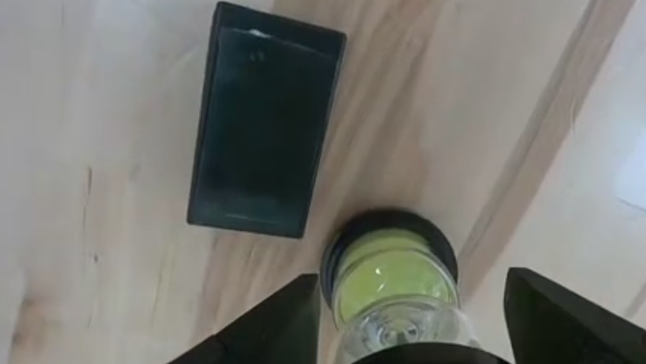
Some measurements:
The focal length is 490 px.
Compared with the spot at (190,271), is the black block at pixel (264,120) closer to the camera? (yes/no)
yes
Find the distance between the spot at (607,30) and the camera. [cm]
roughly 15.2 cm
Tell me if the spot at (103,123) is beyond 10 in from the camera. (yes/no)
no
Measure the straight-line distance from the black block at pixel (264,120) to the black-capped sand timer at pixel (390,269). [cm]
roughly 5.3 cm
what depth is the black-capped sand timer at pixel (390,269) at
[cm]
roughly 13.3 cm
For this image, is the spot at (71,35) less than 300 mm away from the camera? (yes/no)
yes
